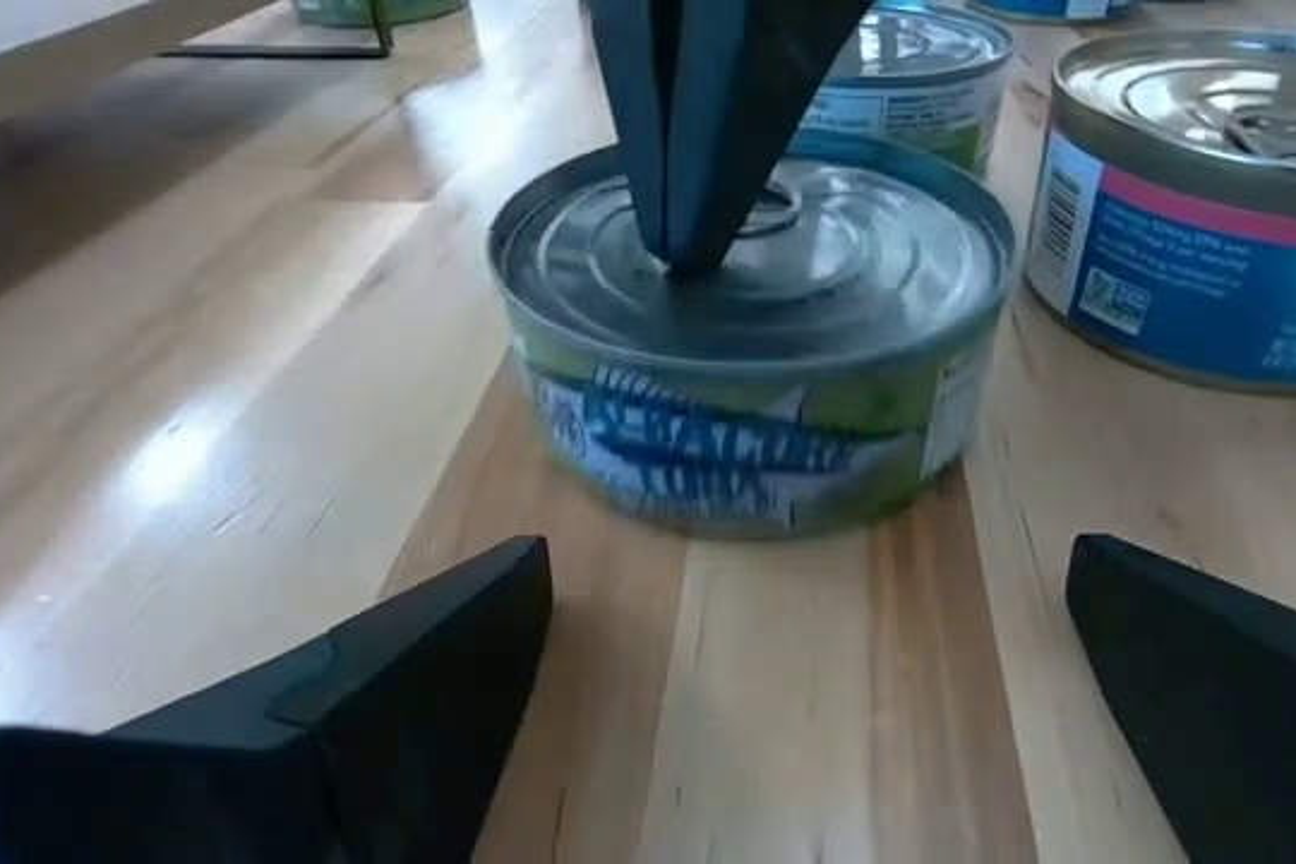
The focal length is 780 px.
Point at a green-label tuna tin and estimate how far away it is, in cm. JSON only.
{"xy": [757, 392], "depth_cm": 9.9}
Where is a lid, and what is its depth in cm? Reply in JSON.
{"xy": [858, 274], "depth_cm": 11.6}
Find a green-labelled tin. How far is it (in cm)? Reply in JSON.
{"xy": [913, 92], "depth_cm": 19.0}
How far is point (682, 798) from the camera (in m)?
0.091
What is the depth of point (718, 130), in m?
0.112
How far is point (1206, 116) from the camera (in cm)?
14.2
